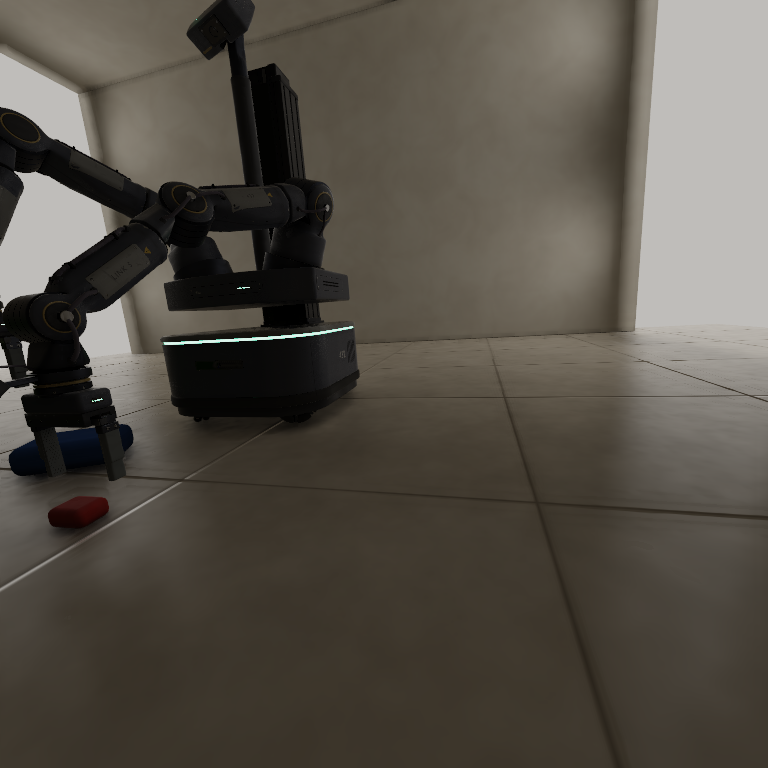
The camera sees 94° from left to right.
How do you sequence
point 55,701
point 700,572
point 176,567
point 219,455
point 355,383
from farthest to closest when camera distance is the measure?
point 355,383 > point 219,455 > point 176,567 > point 700,572 > point 55,701

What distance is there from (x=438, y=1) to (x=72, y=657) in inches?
151.69

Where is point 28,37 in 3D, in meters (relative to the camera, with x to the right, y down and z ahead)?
(-2.766, -2.696, 2.771)

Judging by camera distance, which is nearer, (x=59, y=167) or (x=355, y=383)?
(x=59, y=167)

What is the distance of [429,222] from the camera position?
9.597ft

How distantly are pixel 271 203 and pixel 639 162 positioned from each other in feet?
9.557

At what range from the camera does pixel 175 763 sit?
8.98 inches

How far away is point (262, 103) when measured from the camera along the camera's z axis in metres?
1.065

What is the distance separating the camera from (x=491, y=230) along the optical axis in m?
2.825

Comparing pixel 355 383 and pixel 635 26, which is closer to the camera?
pixel 355 383

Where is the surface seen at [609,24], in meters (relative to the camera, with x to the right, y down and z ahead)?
(1.514, -2.414, 2.392)

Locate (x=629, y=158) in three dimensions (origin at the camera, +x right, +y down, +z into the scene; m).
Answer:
(1.734, -1.592, 2.515)

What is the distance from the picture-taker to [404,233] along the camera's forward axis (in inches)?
117.75

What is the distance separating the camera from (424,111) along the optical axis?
276.7 centimetres

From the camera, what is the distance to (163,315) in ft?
12.319

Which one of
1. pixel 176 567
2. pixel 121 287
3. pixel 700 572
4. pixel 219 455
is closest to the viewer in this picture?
pixel 700 572

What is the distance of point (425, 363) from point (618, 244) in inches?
76.88

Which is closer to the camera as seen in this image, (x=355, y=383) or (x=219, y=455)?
(x=219, y=455)

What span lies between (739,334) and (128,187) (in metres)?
3.034

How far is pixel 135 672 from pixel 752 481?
0.771 m

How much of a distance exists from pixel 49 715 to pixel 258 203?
805 millimetres

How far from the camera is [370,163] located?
294.2 centimetres

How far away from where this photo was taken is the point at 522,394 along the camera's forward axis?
108.5 centimetres
